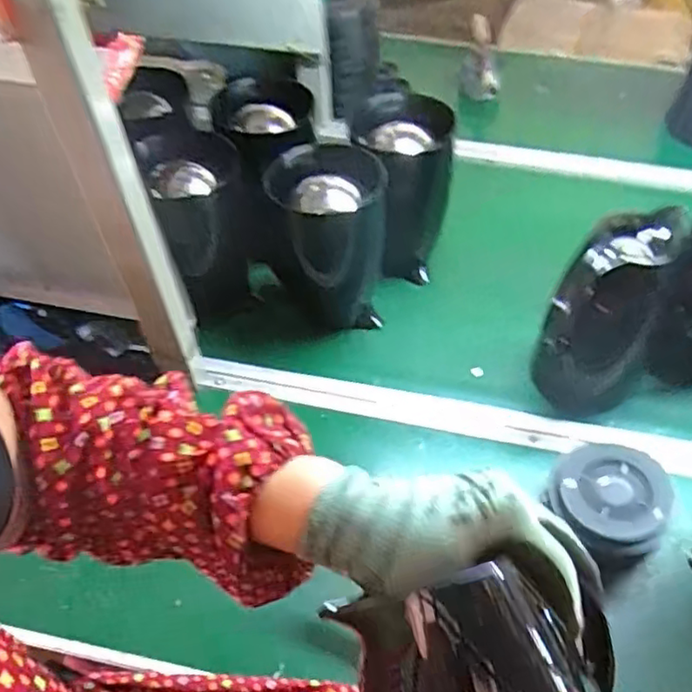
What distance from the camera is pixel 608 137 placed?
1299mm

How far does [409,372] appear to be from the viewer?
803 millimetres

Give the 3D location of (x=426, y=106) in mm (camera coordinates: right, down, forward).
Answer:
(106, -283, 877)

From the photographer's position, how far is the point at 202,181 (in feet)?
2.531

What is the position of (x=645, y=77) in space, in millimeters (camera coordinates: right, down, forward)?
(545, -460, 1245)

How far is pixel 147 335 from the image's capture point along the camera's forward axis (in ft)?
2.543

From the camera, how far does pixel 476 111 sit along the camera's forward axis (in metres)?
1.165

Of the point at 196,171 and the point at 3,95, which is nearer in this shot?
the point at 3,95

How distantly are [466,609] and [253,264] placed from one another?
57.5 centimetres

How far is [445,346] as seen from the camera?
818 millimetres

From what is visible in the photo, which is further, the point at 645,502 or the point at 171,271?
the point at 171,271

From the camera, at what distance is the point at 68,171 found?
2.043 ft

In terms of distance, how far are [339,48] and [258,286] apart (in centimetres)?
43.3

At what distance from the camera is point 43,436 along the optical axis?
12.86 inches

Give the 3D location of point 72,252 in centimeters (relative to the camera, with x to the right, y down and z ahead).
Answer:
(-28.6, -8.5, 72.4)

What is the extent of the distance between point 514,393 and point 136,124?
547 millimetres

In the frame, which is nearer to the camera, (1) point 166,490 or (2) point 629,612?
(1) point 166,490

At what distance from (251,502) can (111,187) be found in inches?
16.53

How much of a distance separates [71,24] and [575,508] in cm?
57.6

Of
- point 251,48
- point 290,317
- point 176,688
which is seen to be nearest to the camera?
point 176,688

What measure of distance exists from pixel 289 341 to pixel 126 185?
0.308 metres

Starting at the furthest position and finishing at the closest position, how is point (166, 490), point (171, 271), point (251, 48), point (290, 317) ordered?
point (251, 48) → point (290, 317) → point (171, 271) → point (166, 490)

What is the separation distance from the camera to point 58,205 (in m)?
0.672
